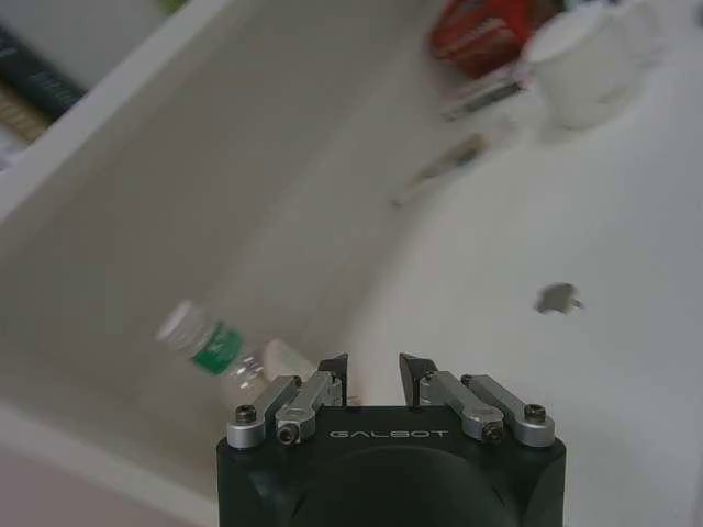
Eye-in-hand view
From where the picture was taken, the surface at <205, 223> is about 0.47 meters away.
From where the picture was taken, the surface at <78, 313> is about 0.40 meters away.
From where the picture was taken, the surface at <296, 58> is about 0.51 meters away.
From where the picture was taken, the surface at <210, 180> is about 0.47 meters away.
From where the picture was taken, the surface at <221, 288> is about 0.48 meters away.
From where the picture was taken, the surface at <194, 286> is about 0.46 meters away.
